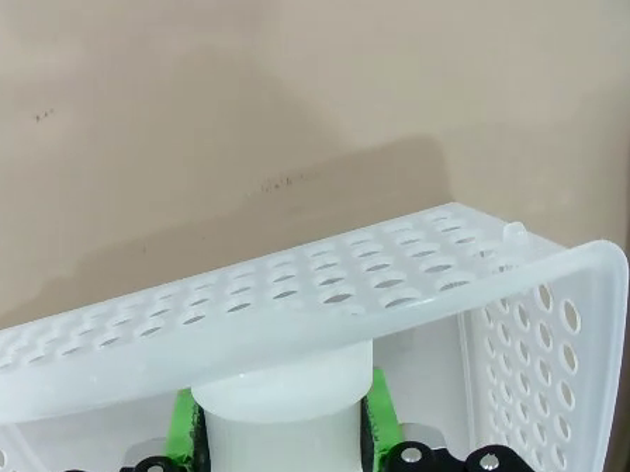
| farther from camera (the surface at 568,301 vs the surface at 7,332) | The surface at 7,332. |
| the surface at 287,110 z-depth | 14.5 cm. |
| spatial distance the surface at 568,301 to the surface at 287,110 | 9.2 cm. |
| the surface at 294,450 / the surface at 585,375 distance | 7.4 cm. |
